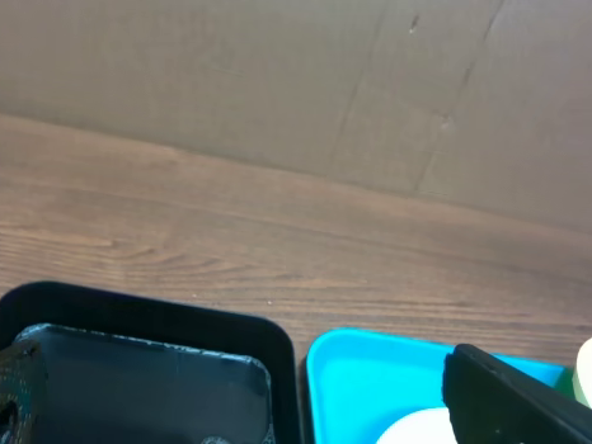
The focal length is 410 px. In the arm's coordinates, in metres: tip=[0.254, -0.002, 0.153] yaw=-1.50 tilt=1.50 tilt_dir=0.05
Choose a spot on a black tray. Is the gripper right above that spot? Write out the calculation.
Black tray: pixel (158, 336)
Spot straight below the gripper: below the image
Error right in the image ≈ -0.027 m
Error up in the image ≈ 0.139 m
Image right, in the arm's axes = (cos(yaw), sin(yaw)) = (cos(-1.50), sin(-1.50)) = (0.071, -0.997)
Image up, in the arm's axes = (-sin(yaw), cos(yaw)) = (0.997, 0.071)
Move = error right × image right + error up × image up = -0.027 × (0.071, -0.997) + 0.139 × (0.997, 0.071) = (0.137, 0.037) m
Target = tip + move = (0.254, -0.002) + (0.137, 0.037) = (0.391, 0.035) m
Distance to move = √(0.137² + 0.037²) = 0.142 m
Lined up (within 0.02 m)? 0.142 ≥ 0.02, so no
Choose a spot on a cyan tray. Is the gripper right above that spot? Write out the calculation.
Cyan tray: pixel (372, 369)
Spot straight below the gripper: below the image
Error right in the image ≈ 0.140 m
Error up in the image ≈ 0.150 m
Image right, in the arm's axes = (cos(yaw), sin(yaw)) = (cos(-1.50), sin(-1.50)) = (0.071, -0.997)
Image up, in the arm's axes = (-sin(yaw), cos(yaw)) = (0.997, 0.071)
Move = error right × image right + error up × image up = 0.140 × (0.071, -0.997) + 0.150 × (0.997, 0.071) = (0.159, -0.129) m
Target = tip + move = (0.254, -0.002) + (0.159, -0.129) = (0.413, -0.131) m
Distance to move = √(0.159² + (-0.129)²) = 0.205 m
Lined up (within 0.02 m)? 0.205 ≥ 0.02, so no
